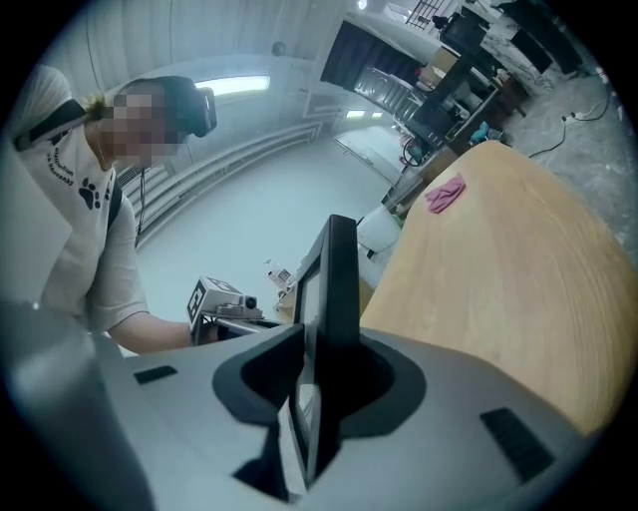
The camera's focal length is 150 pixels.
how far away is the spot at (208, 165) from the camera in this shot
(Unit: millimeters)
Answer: 1607 mm
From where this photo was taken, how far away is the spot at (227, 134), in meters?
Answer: 1.685 m
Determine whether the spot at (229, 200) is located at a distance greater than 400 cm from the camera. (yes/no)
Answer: no
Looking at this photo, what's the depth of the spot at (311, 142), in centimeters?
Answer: 301.7 cm
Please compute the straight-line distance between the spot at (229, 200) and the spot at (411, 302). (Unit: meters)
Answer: 2.308 m
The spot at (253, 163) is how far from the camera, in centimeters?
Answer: 226.2 cm
